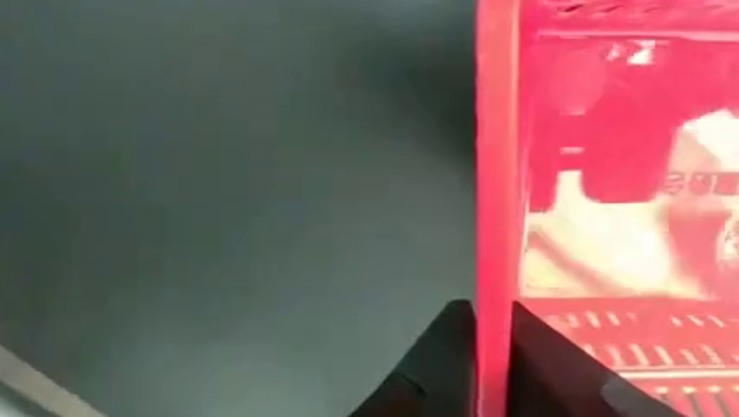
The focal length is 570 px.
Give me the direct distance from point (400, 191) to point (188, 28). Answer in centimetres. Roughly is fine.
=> Approx. 7 centimetres
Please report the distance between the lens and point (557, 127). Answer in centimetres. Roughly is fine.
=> Approx. 14 centimetres
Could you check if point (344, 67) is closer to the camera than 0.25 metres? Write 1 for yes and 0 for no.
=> 1
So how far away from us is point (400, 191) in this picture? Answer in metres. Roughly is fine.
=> Approx. 0.16 metres
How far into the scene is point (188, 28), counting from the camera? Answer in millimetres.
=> Approx. 153 millimetres
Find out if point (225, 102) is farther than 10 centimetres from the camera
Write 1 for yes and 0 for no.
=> 1
